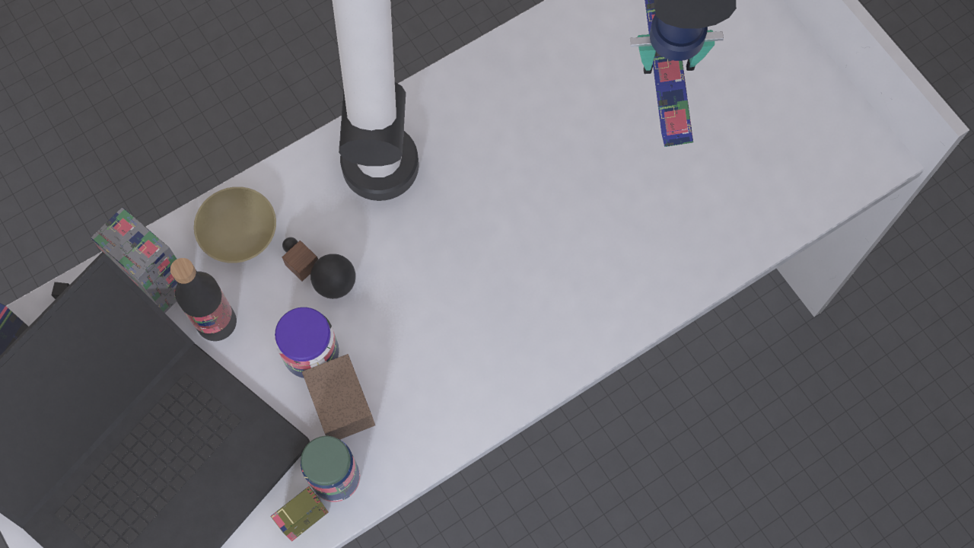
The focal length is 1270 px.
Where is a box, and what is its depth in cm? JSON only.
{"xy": [139, 256], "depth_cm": 174.9}
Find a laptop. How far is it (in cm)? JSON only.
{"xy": [129, 427], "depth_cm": 181.4}
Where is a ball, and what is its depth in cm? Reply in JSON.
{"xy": [288, 243], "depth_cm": 189.7}
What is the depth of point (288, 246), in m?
1.897
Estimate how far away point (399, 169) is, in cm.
192.8
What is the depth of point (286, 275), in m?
1.906
